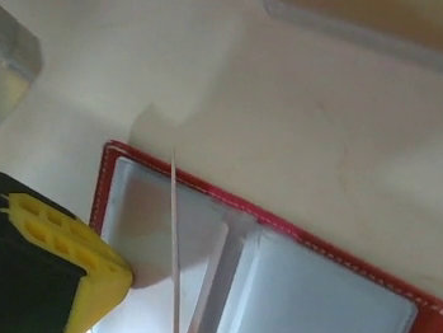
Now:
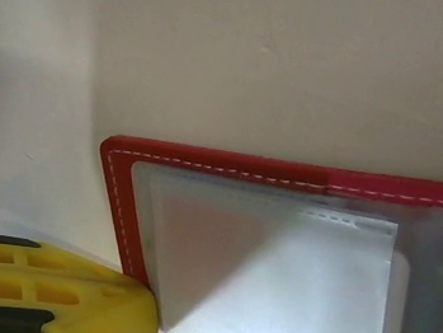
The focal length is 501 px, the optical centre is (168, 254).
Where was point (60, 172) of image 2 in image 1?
[75, 150]
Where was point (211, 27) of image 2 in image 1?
[178, 103]
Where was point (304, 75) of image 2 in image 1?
[209, 138]
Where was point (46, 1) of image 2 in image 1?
[104, 60]
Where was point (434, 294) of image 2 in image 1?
[233, 248]
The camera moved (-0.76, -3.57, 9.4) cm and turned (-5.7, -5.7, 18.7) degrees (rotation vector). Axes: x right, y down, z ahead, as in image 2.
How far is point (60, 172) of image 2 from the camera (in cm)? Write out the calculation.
Match in image 1: (75, 150)
Lens distortion: small
With the camera's turn undone = (75, 150) rotated by (5.7, 5.7, -18.7) degrees = (87, 128)
Disparity in y = 128 - 172 = -44 px
Pixels from centre = 128 - 254 = -126 px
Depth = (focal length * move down - pixels from centre * move ahead) / disparity = (501 * (-3.57) - (-126) * 9.4) / (-44) = (-1788.57 - (-1184.4)) / (-44) = -604.17 / (-44) = 13.7 cm
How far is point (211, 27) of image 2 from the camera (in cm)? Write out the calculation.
Match in image 1: (178, 103)
Lens distortion: small
With the camera's turn undone = (178, 103) rotated by (5.7, 5.7, -18.7) degrees = (169, 44)
Disparity in x = 169 - 211 = -42 px
Pixels from centre = 169 - 168 = 1 px
Depth = (focal length * move right - pixels from centre * move ahead) / disparity = (501 * (-0.76) - 1 * 9.4) / (-42) = (-380.76 - 9.4) / (-42) = -390.16 / (-42) = 9.3 cm
